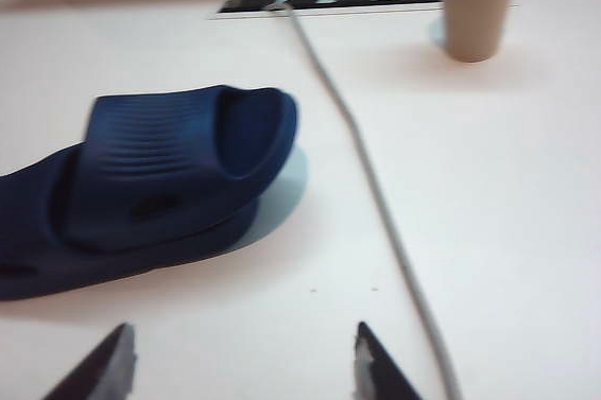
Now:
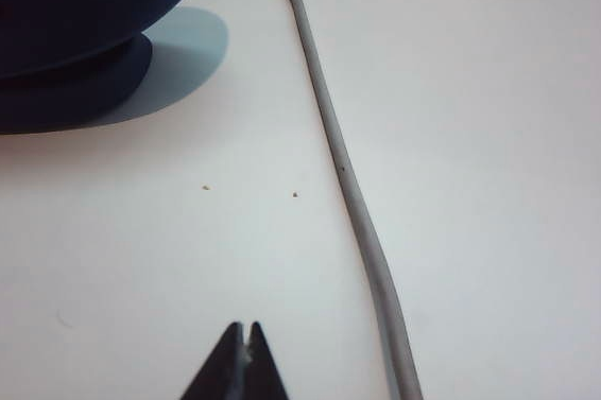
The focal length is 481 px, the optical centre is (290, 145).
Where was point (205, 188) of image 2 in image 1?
[313, 291]
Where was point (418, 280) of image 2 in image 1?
[467, 347]
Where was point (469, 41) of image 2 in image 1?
[491, 142]
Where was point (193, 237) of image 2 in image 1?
[312, 329]
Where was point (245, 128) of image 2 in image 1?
[333, 240]
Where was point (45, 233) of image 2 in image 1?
[219, 335]
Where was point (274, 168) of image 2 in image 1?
[357, 270]
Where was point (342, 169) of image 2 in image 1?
[405, 267]
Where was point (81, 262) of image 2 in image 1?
[245, 353]
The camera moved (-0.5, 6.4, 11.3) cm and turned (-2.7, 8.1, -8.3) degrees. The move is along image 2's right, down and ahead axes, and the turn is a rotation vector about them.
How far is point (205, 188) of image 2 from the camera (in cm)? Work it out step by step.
In image 1: (313, 291)
Lens distortion: small
With the camera's turn undone = (313, 291) rotated by (2.7, -8.1, 8.3) degrees = (226, 264)
Shift in y = 264 - 188 = 76 px
Pixels from centre = 264 - 145 = 119 px
Depth = (focal length * move down - pixels from centre * move ahead) / shift = (481 * 6.4 - 119 * 11.3) / 76 = (3078.4 - 1344.7) / 76 = 1733.7 / 76 = 22.8 cm
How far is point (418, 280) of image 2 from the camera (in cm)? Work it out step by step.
In image 1: (467, 347)
Lens distortion: small
With the camera's turn undone = (467, 347) rotated by (2.7, -8.1, 8.3) degrees = (364, 331)
Shift in x = 364 - 418 = -54 px
Pixels from centre = 364 - 290 = 74 px
Depth = (focal length * move right - pixels from centre * move ahead) / shift = (481 * (-0.5) - 74 * 11.3) / (-54) = (-240.5 - 836.2) / (-54) = -1076.7 / (-54) = 19.9 cm
